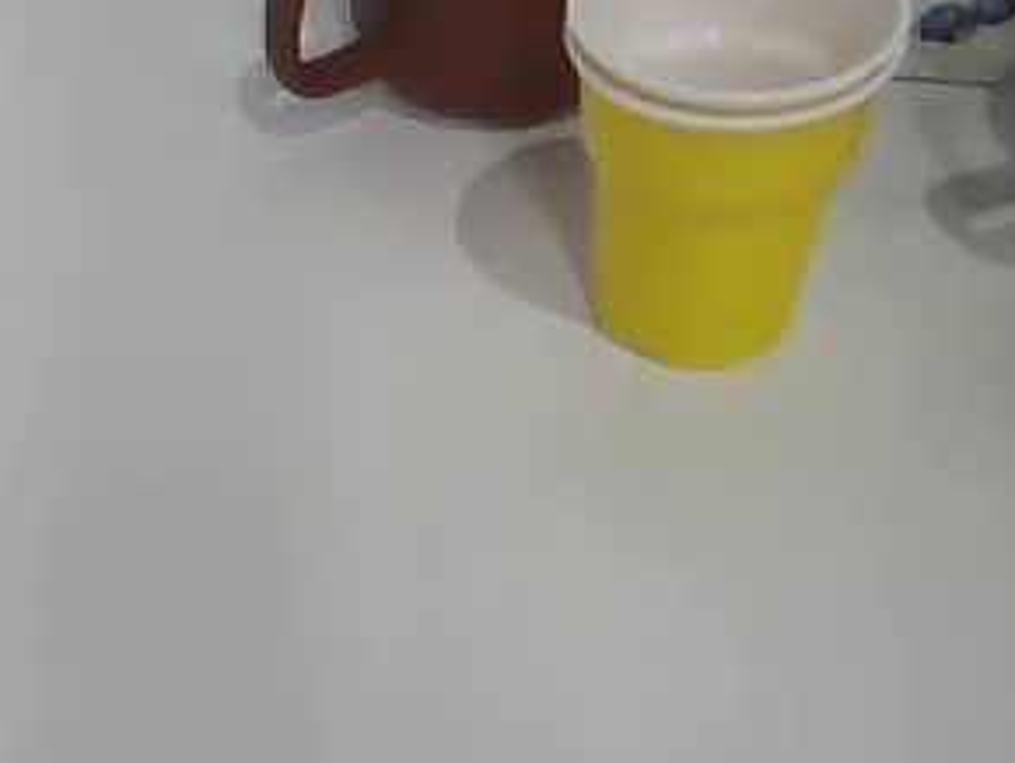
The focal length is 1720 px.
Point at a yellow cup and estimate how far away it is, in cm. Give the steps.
Position in the image: (729, 131)
Opposite edges: (582, 141), (862, 141)
Span in pixels = 862 - 582 = 280 px
Real span ≈ 5.9 cm
Depth = focal length × real span / span in pixels = 1720 × 5.9 / 280 = 36.2 cm
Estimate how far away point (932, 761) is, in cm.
33.4
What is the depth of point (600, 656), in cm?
35.6
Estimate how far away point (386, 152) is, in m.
0.479
